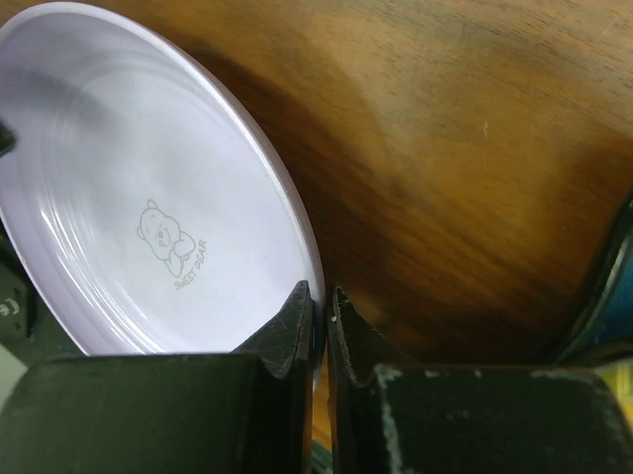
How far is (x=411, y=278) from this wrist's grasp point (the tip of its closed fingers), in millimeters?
38

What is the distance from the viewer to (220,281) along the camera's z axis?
0.177 metres

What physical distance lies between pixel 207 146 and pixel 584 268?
0.141m

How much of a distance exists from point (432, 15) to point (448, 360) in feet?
0.428

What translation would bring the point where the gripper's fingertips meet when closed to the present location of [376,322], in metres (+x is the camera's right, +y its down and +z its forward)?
(0.024, 0.017, 0.024)

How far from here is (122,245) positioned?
19.8cm

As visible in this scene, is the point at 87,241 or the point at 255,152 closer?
the point at 255,152

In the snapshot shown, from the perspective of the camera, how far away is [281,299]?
0.530 ft

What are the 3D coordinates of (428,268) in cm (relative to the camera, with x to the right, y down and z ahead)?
(4.1, 1.0, 15.3)

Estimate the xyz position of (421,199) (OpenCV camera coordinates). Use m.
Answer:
(0.036, -0.016, 0.144)

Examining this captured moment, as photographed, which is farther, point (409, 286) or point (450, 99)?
point (409, 286)

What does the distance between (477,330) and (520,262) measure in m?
0.034

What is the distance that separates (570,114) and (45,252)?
0.820 feet

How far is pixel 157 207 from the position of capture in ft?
0.578

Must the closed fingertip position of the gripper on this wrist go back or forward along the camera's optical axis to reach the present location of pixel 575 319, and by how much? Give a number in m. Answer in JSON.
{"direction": "back", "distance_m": 0.050}

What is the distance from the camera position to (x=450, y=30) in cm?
12.0

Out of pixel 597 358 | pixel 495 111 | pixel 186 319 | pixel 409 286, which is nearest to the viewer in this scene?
pixel 597 358

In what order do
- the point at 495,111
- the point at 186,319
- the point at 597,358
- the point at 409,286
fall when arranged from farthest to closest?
the point at 186,319 → the point at 409,286 → the point at 495,111 → the point at 597,358

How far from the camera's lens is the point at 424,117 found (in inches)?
5.22

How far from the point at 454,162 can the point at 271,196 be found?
66 millimetres

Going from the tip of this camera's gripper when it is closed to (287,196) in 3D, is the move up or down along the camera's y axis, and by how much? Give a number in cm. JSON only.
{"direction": "up", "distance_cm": 3.2}

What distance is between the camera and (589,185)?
11.9 cm

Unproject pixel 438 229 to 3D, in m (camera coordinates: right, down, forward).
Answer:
(0.043, -0.005, 0.145)

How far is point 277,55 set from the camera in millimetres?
146

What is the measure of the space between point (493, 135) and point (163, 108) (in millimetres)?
121

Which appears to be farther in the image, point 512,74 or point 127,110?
point 127,110

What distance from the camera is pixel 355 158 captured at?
0.149 metres
